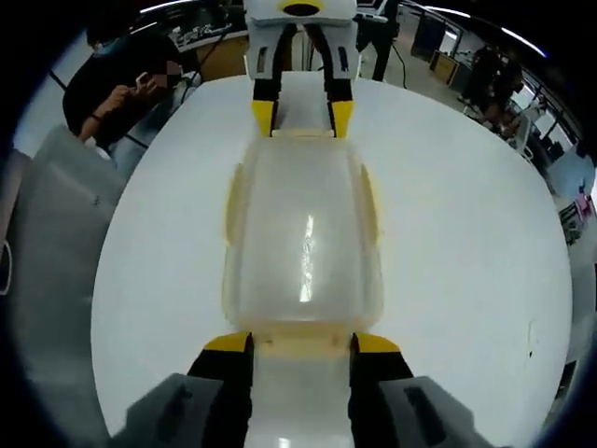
[request] Depth order question: does pixel (315,161) come after pixel (296,105) going away from the camera?
[reply] No
[request] does pixel (334,225) sit further than 30 centimeters away from the lens
[reply] No
[request] What's the distance to pixel (414,379) from the camera position, in cm?
[reply] 5.1 centimeters
[request] what is distance of pixel (431,330) to the camera
Measure in cm.
[reply] 11.7 centimeters
